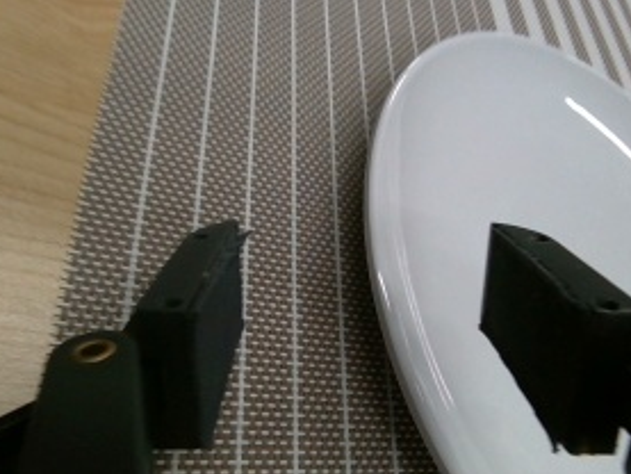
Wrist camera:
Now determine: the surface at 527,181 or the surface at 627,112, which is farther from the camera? the surface at 627,112
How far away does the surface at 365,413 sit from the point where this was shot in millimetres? 119 mm
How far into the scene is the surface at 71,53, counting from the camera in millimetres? 123 mm
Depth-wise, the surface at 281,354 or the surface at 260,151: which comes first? the surface at 281,354
